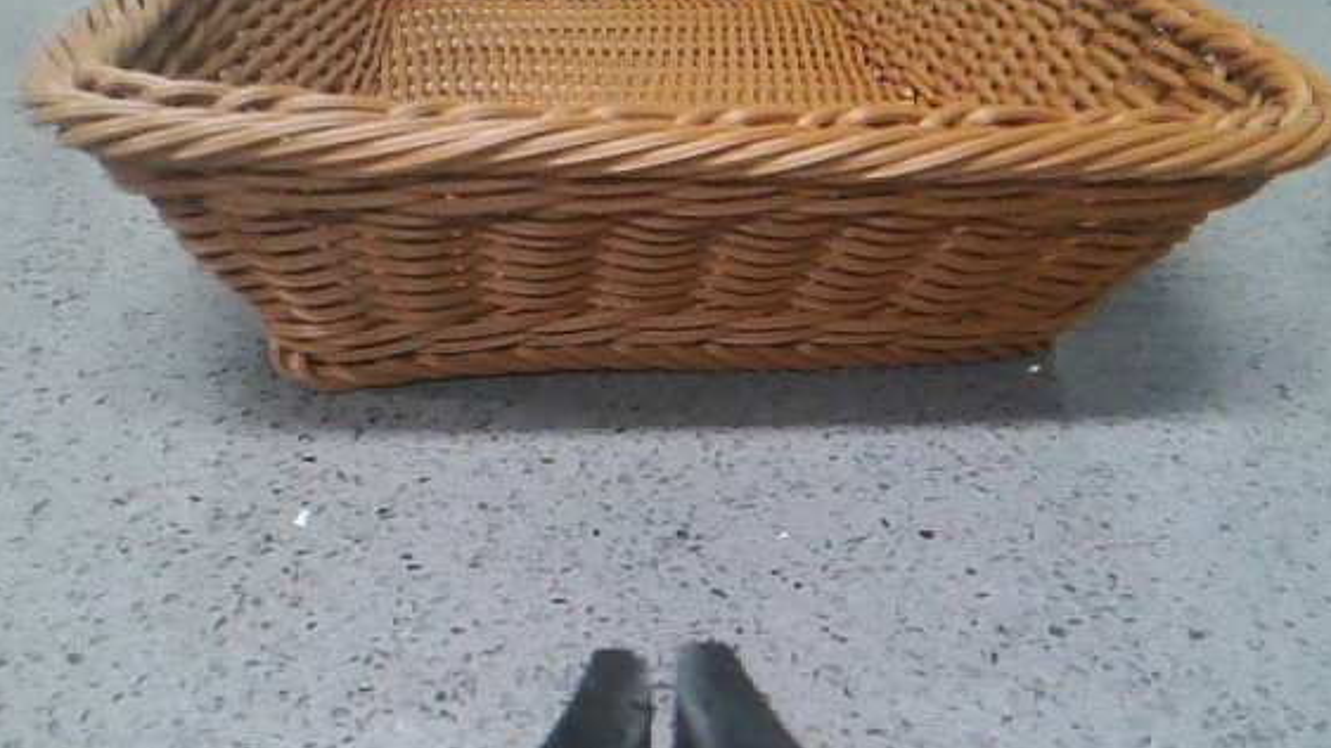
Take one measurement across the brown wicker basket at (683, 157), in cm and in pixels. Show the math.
True span ≈ 20.4 cm
Edge pixels: (100, 160), (1313, 160)
Apparent span = 1313 - 100 = 1213 px
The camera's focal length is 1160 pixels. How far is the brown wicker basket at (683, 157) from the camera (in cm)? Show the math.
Depth = focal length × true span / apparent span = 1160 × 20.4 / 1213 = 19.5 cm
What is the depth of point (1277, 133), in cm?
20.5
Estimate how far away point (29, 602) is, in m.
0.188
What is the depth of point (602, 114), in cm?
19.4
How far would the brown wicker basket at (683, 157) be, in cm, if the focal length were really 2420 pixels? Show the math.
Depth = focal length × true span / apparent span = 2420 × 20.4 / 1213 = 40.7 cm
